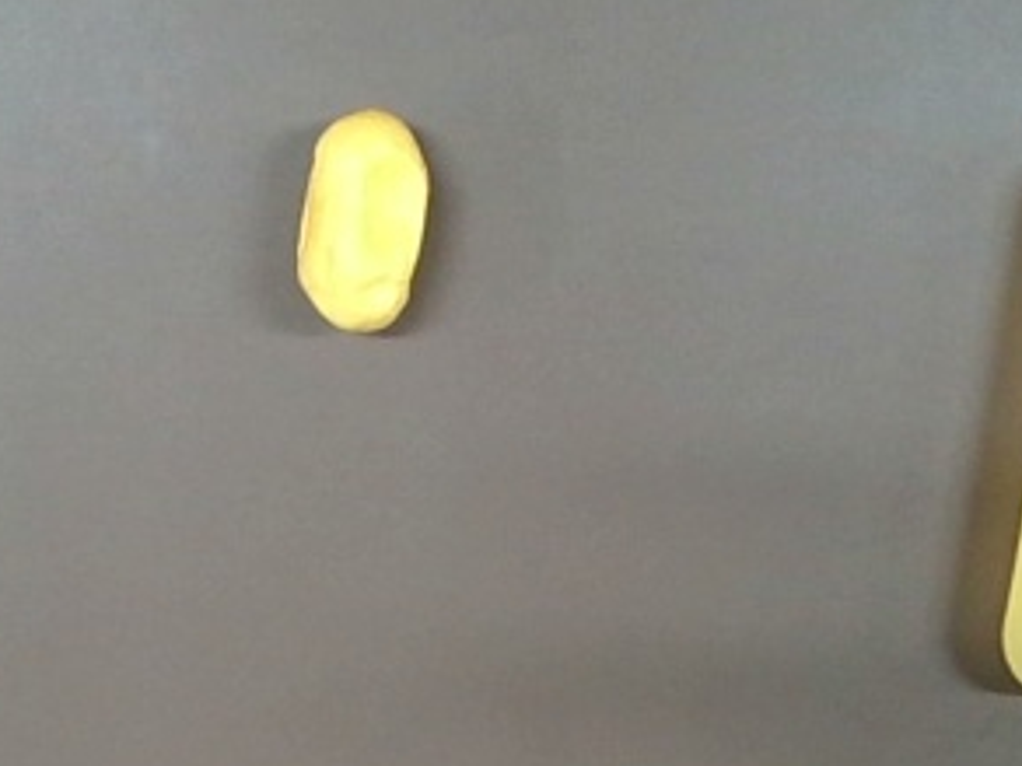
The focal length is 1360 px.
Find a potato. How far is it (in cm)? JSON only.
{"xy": [365, 225], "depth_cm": 56.1}
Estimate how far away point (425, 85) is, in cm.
60.6
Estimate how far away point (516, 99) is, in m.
0.61
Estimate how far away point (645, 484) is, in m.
0.64
